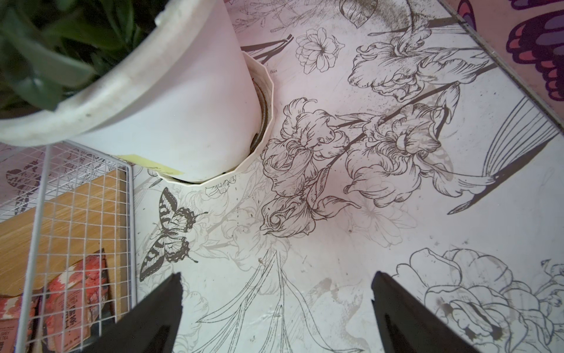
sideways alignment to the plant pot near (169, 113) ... 2.5 inches to the left
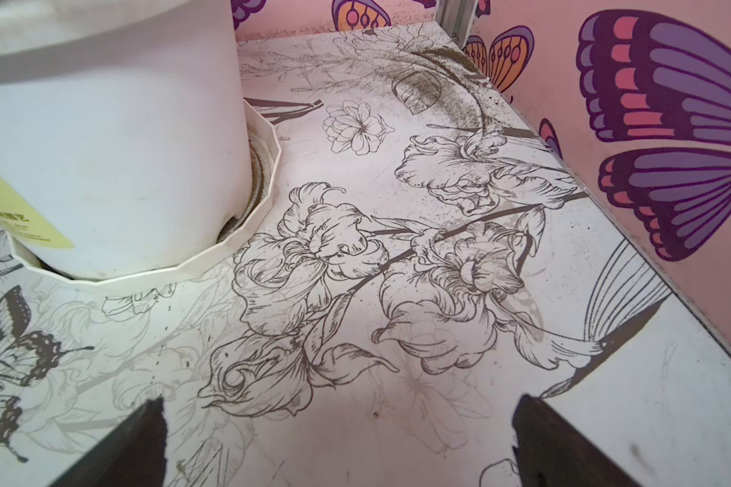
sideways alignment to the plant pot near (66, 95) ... 3.5 inches to the left
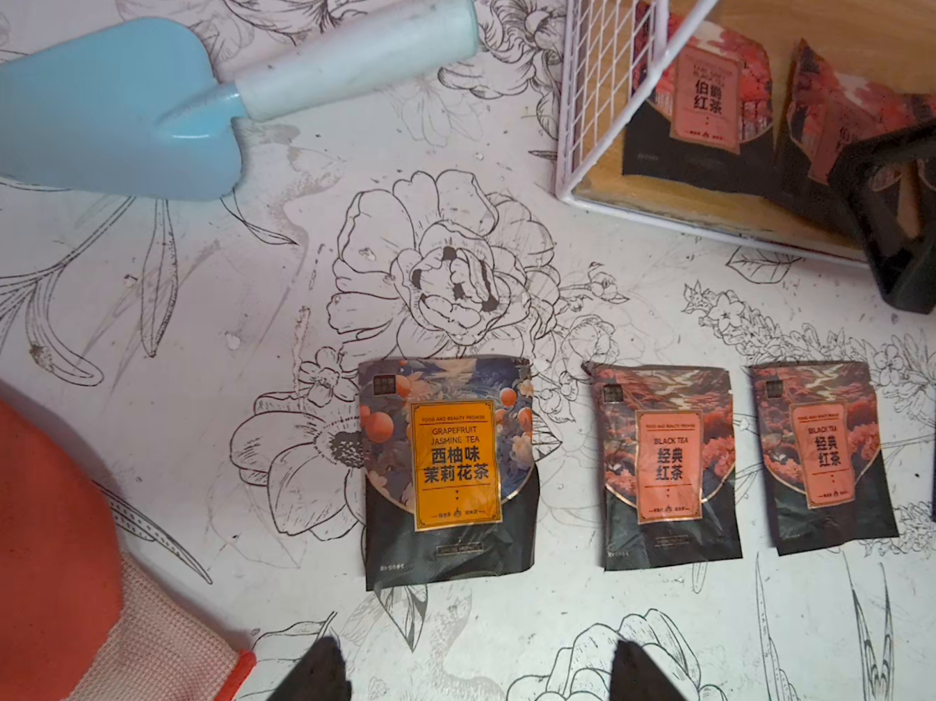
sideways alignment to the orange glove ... 6.4 inches to the left
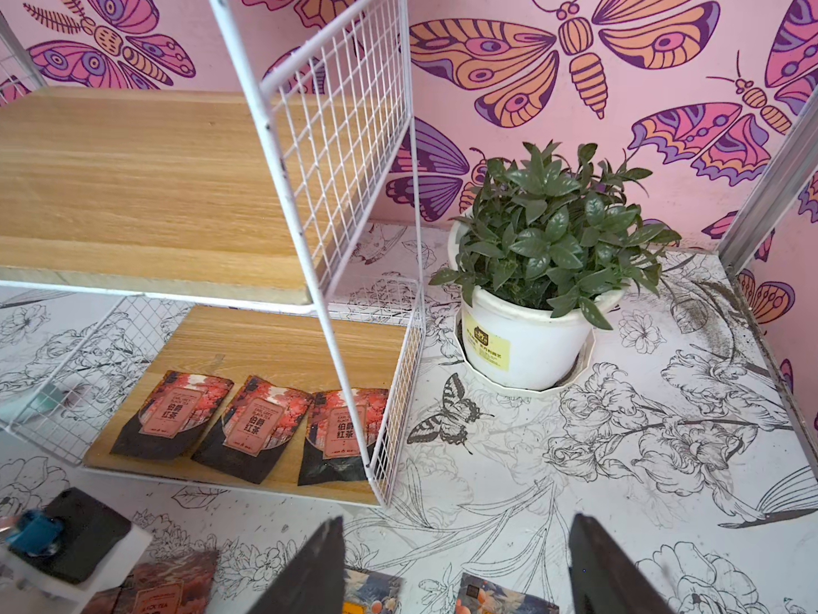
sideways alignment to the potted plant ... 2.5 inches to the right
